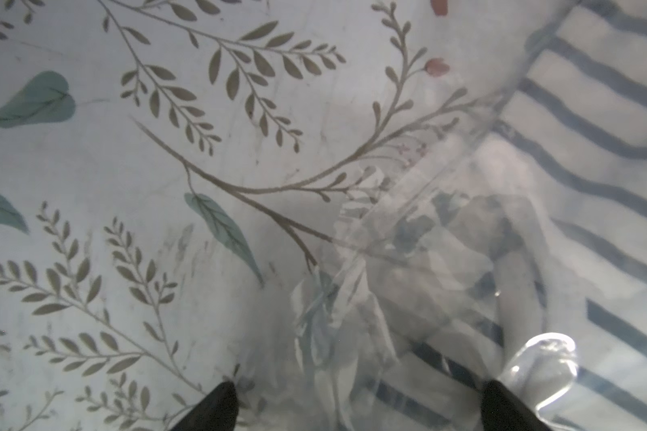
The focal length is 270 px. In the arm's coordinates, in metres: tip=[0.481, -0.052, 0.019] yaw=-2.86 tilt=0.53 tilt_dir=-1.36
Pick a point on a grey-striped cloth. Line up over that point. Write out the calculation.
Grey-striped cloth: at (580, 234)
Going straight down, the gripper lands at: (358, 390)
Gap right in the image ≈ 0.076 m
Gap up in the image ≈ 0.052 m
Image right, in the arm's axes = (cos(yaw), sin(yaw)) = (cos(-2.86), sin(-2.86)) = (-0.961, -0.278)
Image up, in the arm's axes = (-sin(yaw), cos(yaw)) = (0.278, -0.961)
Move = gap right × image right + gap up × image up = 0.076 × (-0.961, -0.278) + 0.052 × (0.278, -0.961) = (-0.059, -0.071) m
Target = tip + move = (0.481, -0.052) + (-0.059, -0.071) = (0.422, -0.123) m
Length of the move = √((-0.059)² + (-0.071)²) = 0.092 m
Lined up before moving (within 0.02 m)? 0.092 ≥ 0.02, so no
